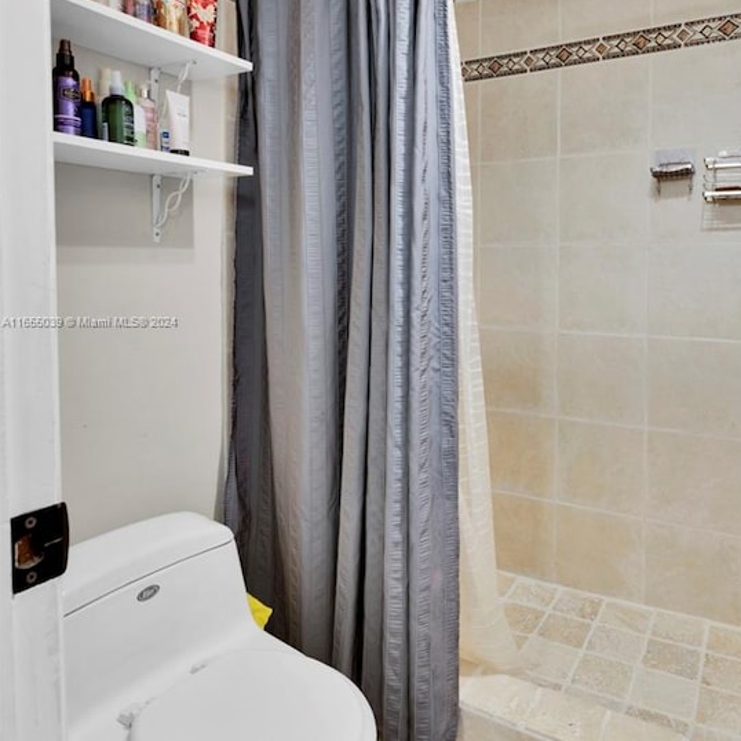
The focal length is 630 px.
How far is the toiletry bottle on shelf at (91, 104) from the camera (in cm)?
124.9
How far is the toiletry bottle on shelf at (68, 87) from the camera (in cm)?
119.5
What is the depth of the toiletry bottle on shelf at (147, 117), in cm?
138.3
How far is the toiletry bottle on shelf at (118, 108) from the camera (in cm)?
129.4
